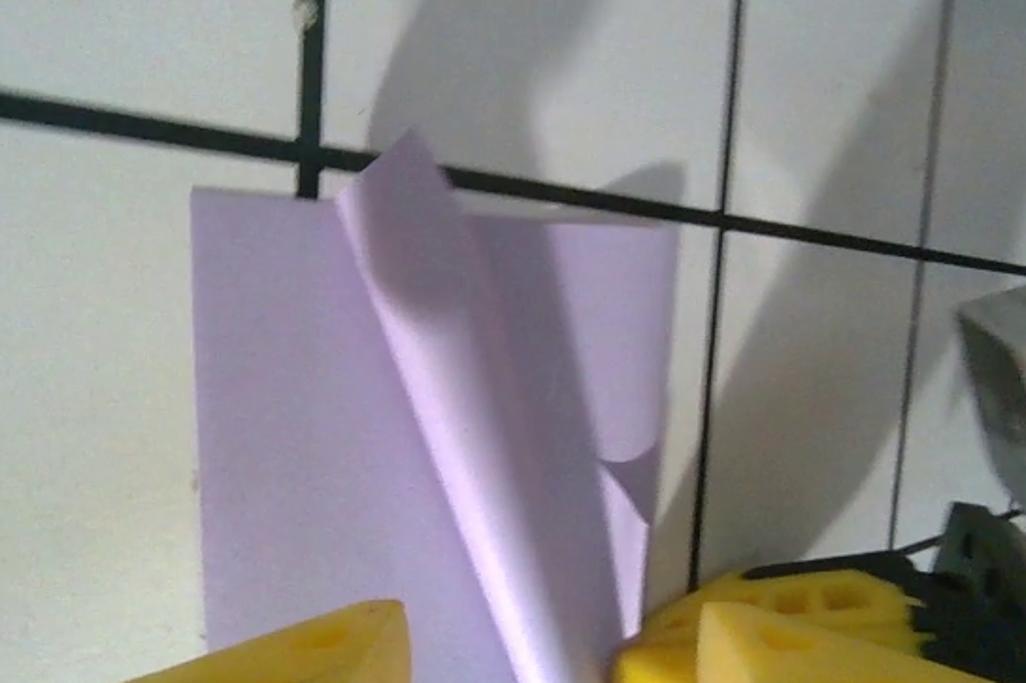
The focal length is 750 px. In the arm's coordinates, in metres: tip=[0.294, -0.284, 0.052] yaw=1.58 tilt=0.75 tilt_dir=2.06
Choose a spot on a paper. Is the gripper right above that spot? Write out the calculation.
Paper: pixel (432, 383)
Going straight down, the gripper lands at: (377, 531)
Error right in the image ≈ 0.007 m
Error up in the image ≈ 0.026 m
Image right, in the arm's axes = (cos(yaw), sin(yaw)) = (cos(1.58), sin(1.58)) = (-0.009, 1.000)
Image up, in the arm's axes = (-sin(yaw), cos(yaw)) = (-1.000, -0.009)
Move = error right × image right + error up × image up = 0.007 × (-0.009, 1.000) + 0.026 × (-1.000, -0.009) = (-0.026, 0.007) m
Goal = tip + move = (0.294, -0.284) + (-0.026, 0.007) = (0.268, -0.277) m
Length of the move = √((-0.026)² + 0.007²) = 0.027 m
Lined up (within 0.02 m)? 0.027 ≥ 0.02, so no
